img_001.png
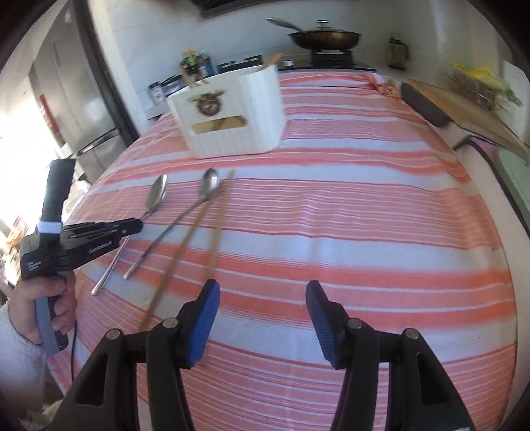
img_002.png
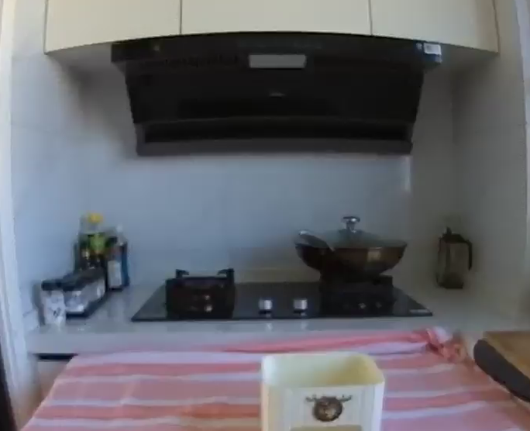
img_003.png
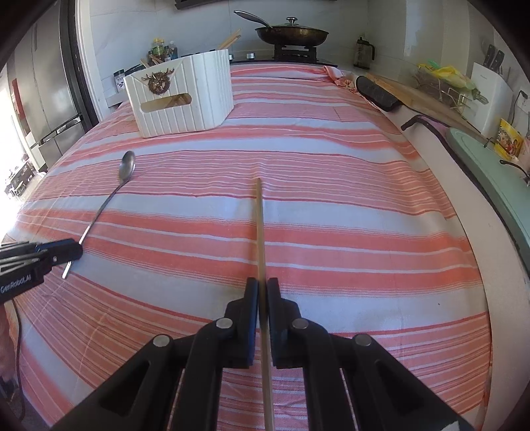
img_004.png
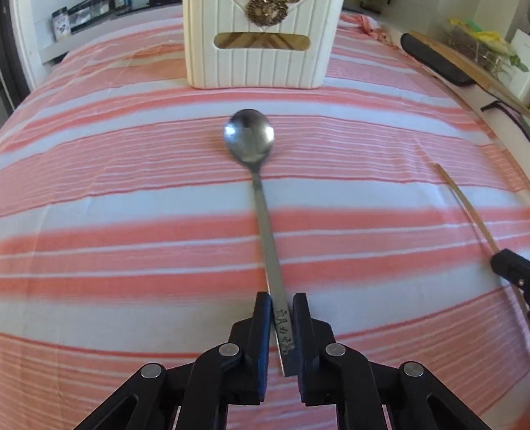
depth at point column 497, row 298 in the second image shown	127 centimeters.
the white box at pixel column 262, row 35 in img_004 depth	21 centimeters.
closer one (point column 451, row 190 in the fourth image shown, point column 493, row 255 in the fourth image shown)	Point column 493, row 255 in the fourth image shown.
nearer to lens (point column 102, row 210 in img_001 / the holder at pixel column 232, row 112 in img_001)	The holder at pixel column 232, row 112 in img_001.
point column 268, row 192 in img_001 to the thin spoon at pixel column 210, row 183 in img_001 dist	7 centimeters.
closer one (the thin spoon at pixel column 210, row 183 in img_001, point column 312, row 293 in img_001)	Point column 312, row 293 in img_001.
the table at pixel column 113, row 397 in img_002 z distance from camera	80 centimeters.
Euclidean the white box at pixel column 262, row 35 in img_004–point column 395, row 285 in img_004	25 centimeters.
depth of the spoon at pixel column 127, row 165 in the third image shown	21 centimeters.
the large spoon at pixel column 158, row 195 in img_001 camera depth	26 centimeters.
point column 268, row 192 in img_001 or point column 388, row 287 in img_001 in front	Point column 388, row 287 in img_001.
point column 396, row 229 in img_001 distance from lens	17 centimeters.
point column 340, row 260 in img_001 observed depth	16 centimeters.
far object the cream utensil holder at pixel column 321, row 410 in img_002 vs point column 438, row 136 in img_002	Point column 438, row 136 in img_002.
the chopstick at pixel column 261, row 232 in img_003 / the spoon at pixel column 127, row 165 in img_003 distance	20 centimeters.
